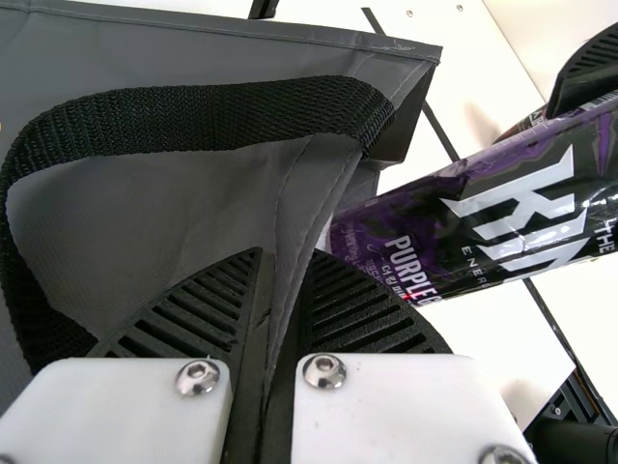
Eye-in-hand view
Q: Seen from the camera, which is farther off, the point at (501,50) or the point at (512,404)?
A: point at (501,50)
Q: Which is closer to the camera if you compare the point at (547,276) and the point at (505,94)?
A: point at (547,276)
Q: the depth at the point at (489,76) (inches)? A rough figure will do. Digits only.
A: 25
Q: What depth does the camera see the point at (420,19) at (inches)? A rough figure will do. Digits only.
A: 24
